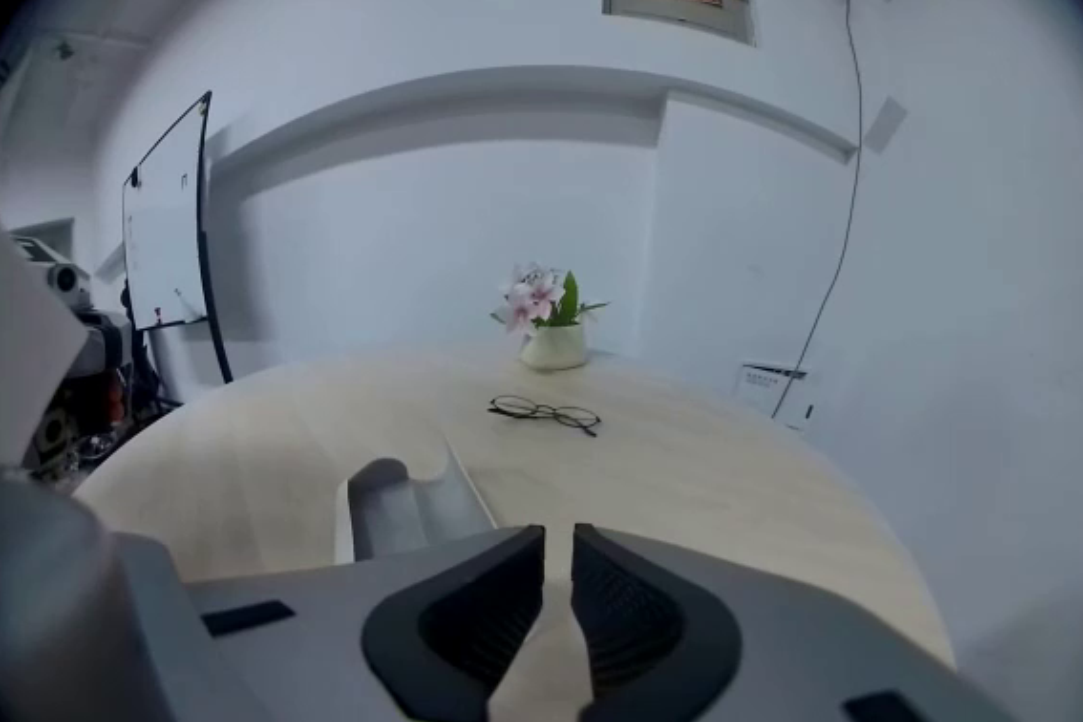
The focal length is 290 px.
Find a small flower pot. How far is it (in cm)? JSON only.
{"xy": [556, 348], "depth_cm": 50.4}
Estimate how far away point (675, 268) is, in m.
0.81
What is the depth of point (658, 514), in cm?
21.4
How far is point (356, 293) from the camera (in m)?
0.95
